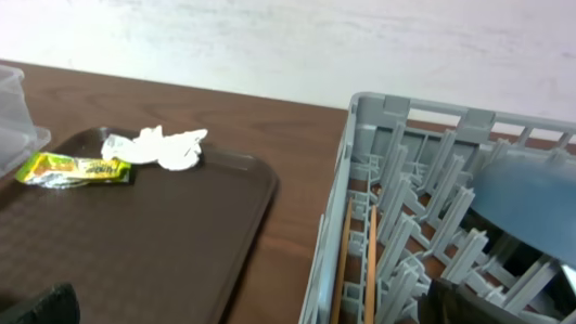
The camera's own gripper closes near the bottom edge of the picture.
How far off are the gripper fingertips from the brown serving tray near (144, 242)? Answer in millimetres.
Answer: That's about 291 millimeters.
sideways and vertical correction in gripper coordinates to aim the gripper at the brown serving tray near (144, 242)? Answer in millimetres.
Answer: Move 105 millimeters left and 137 millimeters down.
